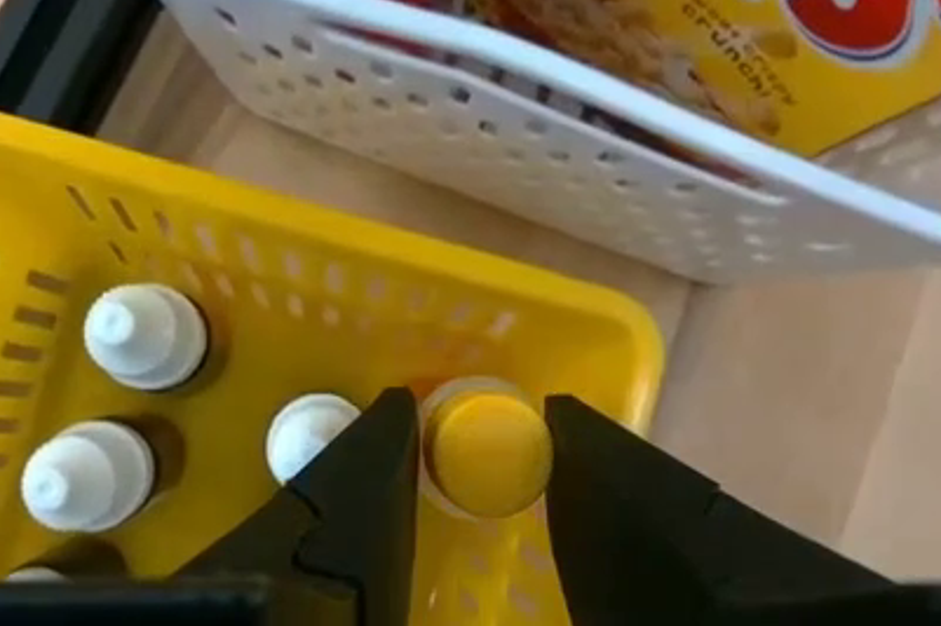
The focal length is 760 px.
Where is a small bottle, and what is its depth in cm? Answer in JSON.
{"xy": [313, 420], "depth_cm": 11.8}
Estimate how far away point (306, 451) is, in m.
0.117
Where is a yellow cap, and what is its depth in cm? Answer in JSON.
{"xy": [489, 451], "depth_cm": 9.7}
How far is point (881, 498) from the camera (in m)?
0.166
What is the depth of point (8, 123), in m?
0.109
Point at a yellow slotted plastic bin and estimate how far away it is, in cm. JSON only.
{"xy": [19, 214], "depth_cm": 13.2}
